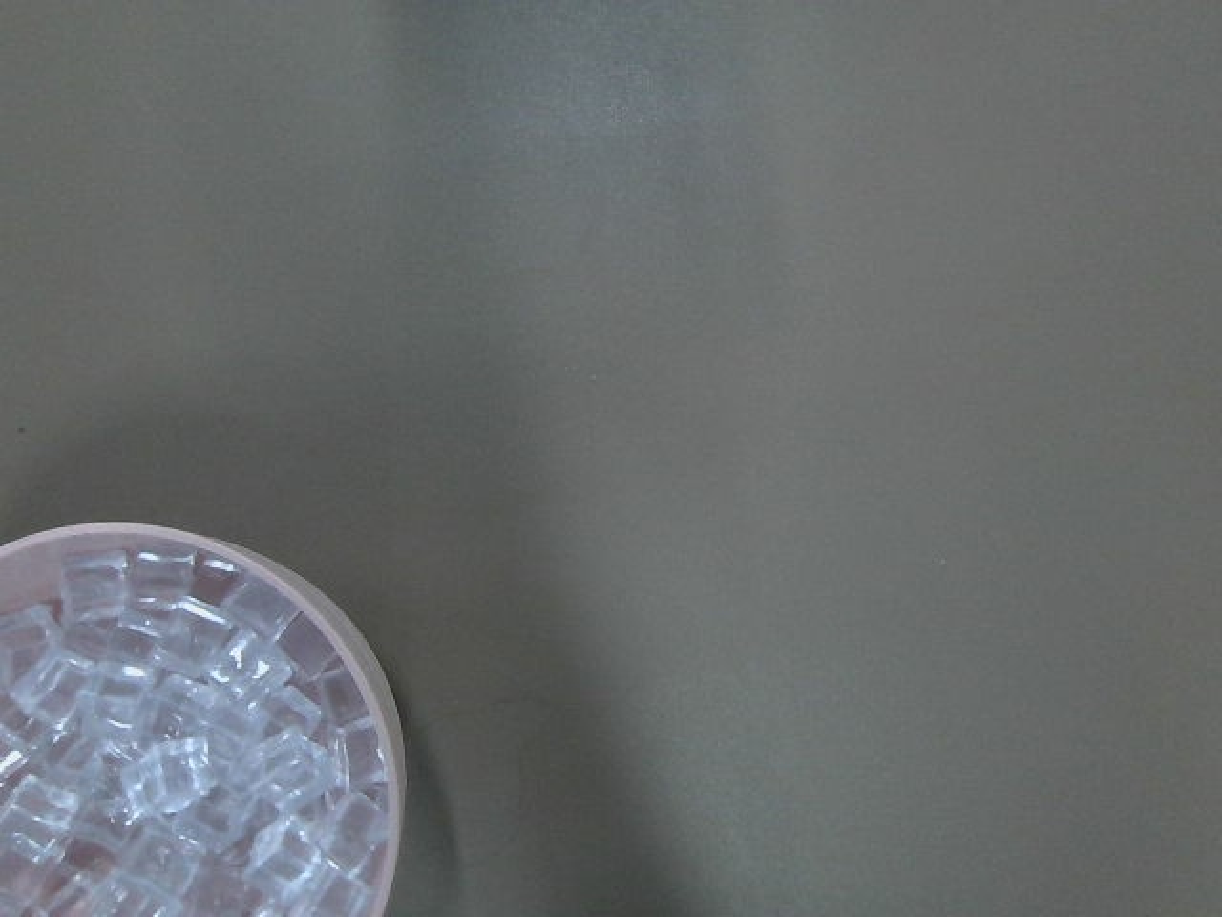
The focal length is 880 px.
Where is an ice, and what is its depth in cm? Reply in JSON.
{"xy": [172, 774], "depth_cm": 33.3}
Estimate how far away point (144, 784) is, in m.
0.32
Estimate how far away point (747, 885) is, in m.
0.39
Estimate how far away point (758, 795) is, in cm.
39.2
